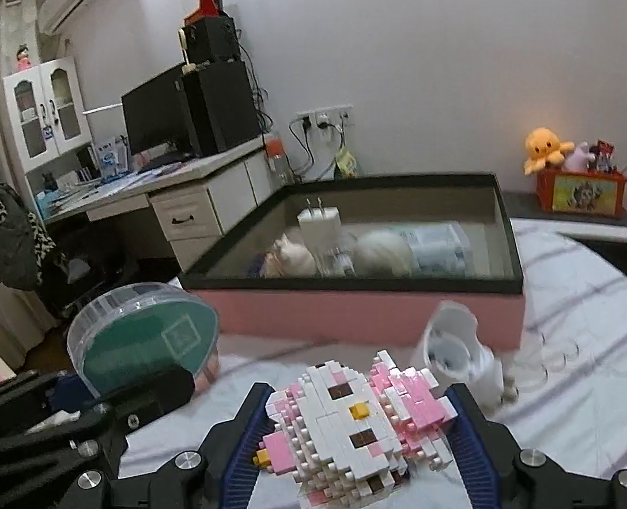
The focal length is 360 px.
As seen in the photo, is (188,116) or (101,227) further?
(101,227)

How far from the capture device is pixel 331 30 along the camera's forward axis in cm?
122.3

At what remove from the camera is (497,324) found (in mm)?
205

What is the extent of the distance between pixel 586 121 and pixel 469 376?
4.500 feet

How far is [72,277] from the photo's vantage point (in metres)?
1.54

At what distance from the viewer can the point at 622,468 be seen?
106 millimetres

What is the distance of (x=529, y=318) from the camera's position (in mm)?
230

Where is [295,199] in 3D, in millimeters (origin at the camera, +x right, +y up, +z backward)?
(-25, 75, -479)

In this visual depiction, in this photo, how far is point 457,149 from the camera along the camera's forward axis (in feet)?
4.18

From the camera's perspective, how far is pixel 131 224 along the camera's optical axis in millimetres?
2314

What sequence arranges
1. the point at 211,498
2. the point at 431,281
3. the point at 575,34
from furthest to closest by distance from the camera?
1. the point at 575,34
2. the point at 431,281
3. the point at 211,498

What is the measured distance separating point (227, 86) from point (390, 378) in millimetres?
1432

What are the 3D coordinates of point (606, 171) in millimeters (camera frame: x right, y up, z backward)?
(1006, 339, -915)

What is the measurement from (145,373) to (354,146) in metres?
1.42

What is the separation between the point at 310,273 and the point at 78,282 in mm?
1750

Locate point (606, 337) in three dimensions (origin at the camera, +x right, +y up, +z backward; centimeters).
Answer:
(21.0, -5.3, -18.7)

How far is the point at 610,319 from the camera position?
199 mm

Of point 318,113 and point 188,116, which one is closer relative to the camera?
point 188,116

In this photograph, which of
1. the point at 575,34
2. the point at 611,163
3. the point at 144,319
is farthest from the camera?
the point at 611,163

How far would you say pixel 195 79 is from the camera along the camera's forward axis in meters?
1.19

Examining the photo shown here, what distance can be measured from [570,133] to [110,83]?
7.892 ft

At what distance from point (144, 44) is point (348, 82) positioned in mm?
1207

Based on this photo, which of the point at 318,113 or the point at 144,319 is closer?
the point at 144,319
